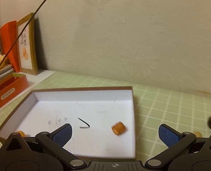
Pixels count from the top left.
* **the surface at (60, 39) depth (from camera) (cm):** 57
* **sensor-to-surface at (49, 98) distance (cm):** 41
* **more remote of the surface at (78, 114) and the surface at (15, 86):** surface at (15, 86)
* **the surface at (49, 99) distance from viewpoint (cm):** 41
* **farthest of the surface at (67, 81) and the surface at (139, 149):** surface at (67, 81)
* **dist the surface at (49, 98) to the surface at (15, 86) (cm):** 23
